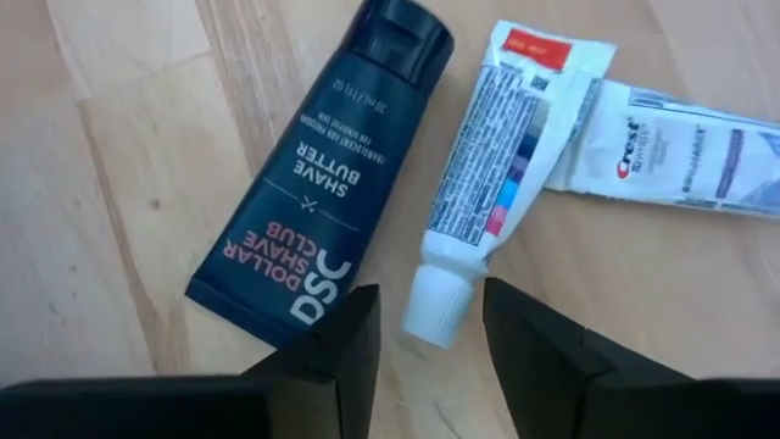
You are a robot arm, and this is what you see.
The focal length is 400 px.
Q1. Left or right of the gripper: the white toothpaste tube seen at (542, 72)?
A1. right

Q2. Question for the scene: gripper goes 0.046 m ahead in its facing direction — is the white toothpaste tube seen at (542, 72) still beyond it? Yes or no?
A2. no

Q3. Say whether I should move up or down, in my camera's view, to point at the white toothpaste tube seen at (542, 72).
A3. up

